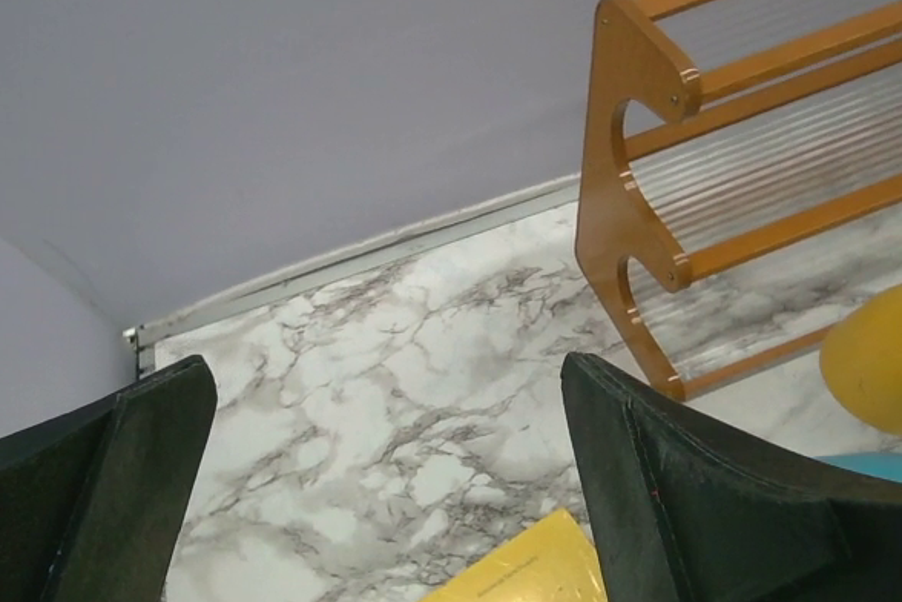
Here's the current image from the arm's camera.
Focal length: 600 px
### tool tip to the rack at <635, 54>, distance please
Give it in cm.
31.6 cm.

